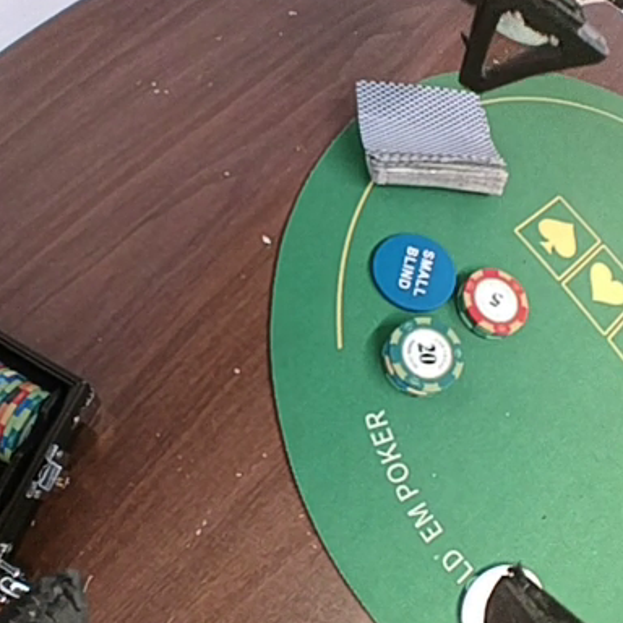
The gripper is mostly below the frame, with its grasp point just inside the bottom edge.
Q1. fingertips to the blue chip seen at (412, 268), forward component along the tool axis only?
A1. 22.5 centimeters

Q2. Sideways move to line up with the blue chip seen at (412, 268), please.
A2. 6.9 centimeters right

